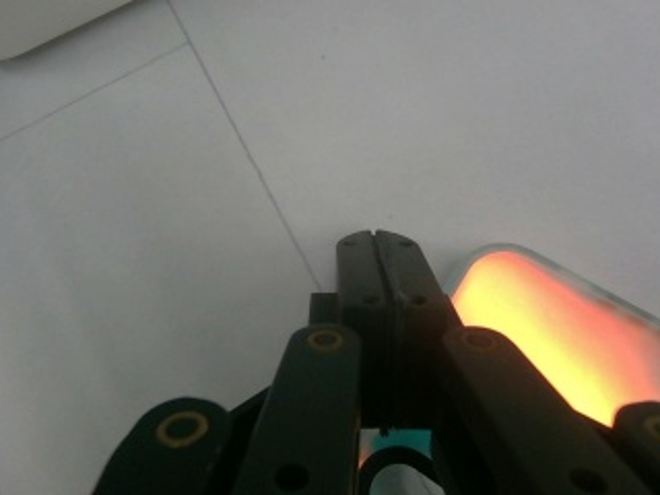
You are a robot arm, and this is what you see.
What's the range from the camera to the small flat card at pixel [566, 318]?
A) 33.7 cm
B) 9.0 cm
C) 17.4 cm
B) 9.0 cm
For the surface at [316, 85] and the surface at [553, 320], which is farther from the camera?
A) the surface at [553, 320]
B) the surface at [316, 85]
B) the surface at [316, 85]
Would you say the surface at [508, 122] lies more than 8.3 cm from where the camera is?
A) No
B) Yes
B) Yes
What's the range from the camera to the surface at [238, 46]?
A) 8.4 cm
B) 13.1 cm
B) 13.1 cm
